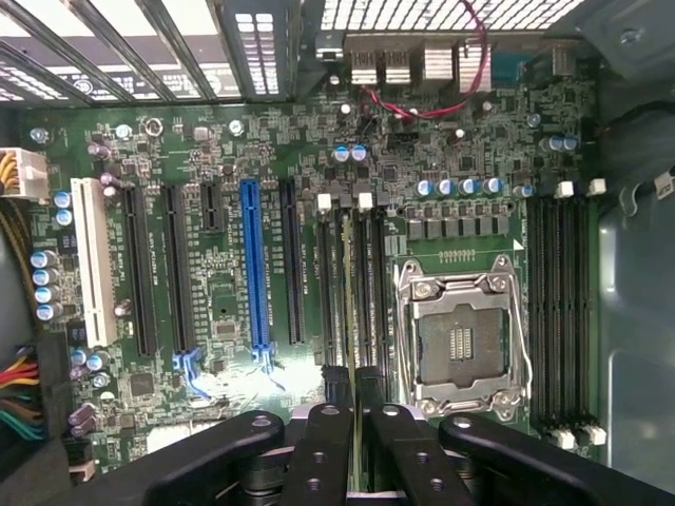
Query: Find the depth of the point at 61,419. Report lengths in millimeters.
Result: 212
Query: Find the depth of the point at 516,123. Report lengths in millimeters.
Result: 242
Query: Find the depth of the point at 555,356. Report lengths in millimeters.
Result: 251
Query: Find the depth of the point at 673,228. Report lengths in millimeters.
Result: 207
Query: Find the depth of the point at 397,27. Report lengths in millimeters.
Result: 191
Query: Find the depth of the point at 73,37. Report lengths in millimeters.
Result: 144
